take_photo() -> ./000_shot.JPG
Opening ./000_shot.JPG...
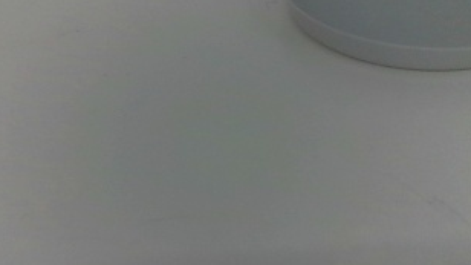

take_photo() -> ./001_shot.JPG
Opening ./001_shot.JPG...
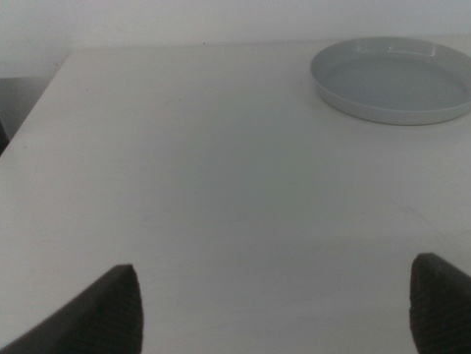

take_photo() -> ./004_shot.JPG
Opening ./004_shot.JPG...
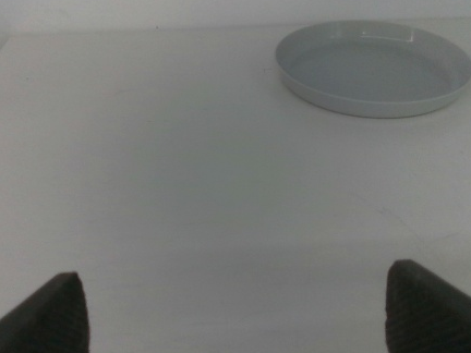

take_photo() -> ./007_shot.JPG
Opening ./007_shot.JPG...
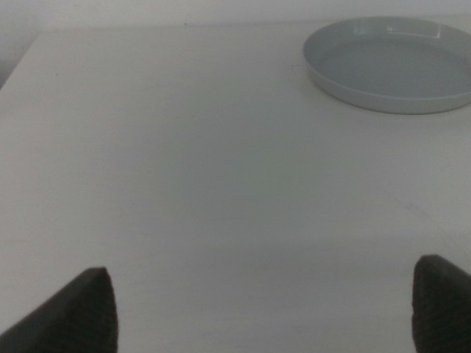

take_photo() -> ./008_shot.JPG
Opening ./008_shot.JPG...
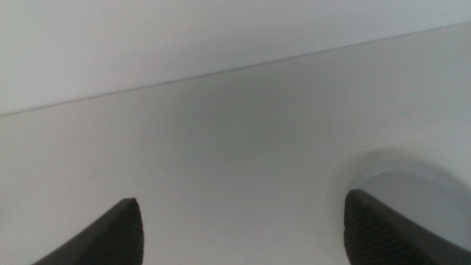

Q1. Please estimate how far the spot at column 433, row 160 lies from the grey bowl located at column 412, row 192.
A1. 7.3 cm.

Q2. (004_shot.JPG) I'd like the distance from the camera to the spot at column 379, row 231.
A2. 31.8 cm.

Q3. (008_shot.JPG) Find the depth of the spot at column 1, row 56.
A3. 46.4 cm.

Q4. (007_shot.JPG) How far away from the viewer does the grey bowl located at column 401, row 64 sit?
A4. 49.3 cm.

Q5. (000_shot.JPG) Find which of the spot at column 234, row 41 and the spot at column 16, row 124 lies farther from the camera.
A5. The spot at column 234, row 41.

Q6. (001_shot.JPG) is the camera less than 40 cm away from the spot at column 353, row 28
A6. No.

